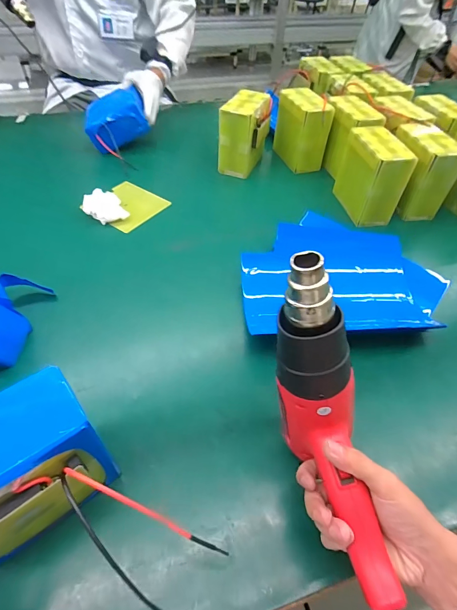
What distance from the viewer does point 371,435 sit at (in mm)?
435

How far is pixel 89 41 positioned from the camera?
995 millimetres

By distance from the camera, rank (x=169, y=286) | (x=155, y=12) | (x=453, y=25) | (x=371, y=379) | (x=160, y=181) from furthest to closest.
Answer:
(x=453, y=25) > (x=155, y=12) > (x=160, y=181) > (x=169, y=286) > (x=371, y=379)

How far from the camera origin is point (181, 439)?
0.43 meters

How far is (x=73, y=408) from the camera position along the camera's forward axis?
0.971ft

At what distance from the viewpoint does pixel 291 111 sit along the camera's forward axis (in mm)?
783

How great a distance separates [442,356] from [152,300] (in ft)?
1.52

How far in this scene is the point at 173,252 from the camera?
0.66m

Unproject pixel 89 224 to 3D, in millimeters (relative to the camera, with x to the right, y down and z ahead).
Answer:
(-270, -157, 677)

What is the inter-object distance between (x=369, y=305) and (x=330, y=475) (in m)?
0.29

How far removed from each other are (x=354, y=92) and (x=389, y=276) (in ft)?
1.71

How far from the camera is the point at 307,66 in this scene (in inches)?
38.01

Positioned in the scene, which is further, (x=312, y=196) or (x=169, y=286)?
(x=312, y=196)

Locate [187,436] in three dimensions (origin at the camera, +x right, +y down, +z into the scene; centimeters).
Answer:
(-5.1, 16.4, 43.2)

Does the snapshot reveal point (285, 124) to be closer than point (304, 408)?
No

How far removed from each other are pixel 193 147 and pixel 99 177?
0.47 metres

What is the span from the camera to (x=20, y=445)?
278mm

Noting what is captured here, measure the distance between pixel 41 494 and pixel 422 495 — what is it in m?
0.39

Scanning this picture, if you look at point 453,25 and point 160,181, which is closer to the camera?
point 160,181

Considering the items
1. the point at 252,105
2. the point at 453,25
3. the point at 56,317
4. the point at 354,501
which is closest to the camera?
the point at 354,501

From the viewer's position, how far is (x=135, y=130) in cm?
83.1

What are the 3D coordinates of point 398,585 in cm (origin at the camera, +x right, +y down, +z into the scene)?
(13.3, 21.9, 27.2)

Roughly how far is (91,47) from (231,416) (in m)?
1.12
